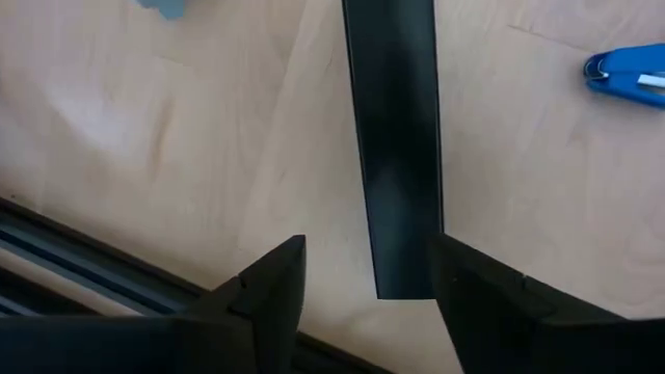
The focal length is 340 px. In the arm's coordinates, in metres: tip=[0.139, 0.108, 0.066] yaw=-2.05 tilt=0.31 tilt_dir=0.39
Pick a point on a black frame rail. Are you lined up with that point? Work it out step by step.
Black frame rail: at (94, 271)
Where the gripper would land: (375, 226)
Error right in the picture ≈ -0.174 m
Error up in the picture ≈ -0.047 m
Picture right, in the arm's axes = (cos(yaw), sin(yaw)) = (cos(-2.05), sin(-2.05)) = (-0.461, -0.887)
Picture up, in the arm's axes = (-sin(yaw), cos(yaw)) = (0.887, -0.461)
Move = error right × picture right + error up × picture up = -0.174 × (-0.461, -0.887) + (-0.047) × (0.887, -0.461) = (0.039, 0.176) m
Target = tip + move = (0.139, 0.108) + (0.039, 0.176) = (0.178, 0.284) m
Length of the move = √(0.039² + 0.176²) = 0.180 m
Lined up (within 0.02 m)? 0.180 ≥ 0.02, so no
